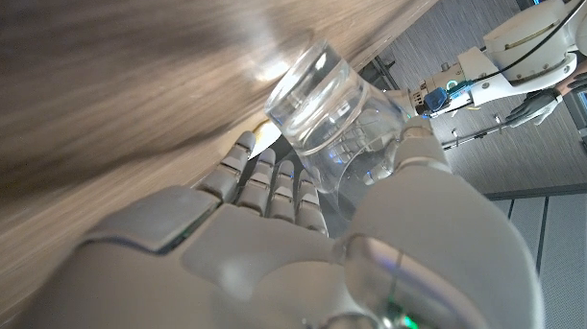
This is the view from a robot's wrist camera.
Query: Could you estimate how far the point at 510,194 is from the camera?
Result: About 1728 millimetres.
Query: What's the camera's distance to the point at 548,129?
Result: About 1456 millimetres.
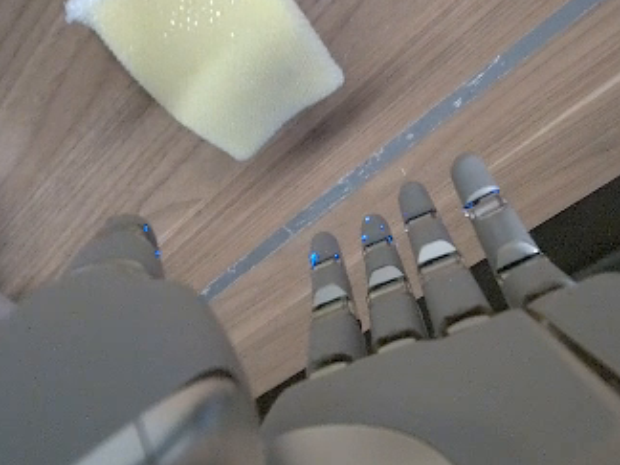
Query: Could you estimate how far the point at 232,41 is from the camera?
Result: About 214 millimetres.
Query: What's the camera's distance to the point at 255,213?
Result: About 313 millimetres.
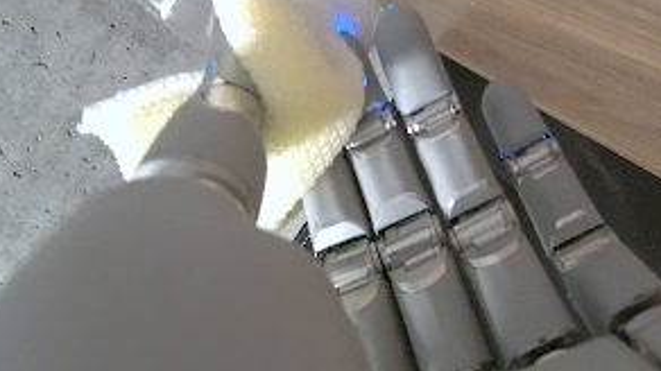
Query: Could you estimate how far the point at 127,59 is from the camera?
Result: About 778 millimetres.
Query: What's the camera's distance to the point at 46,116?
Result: About 769 millimetres.
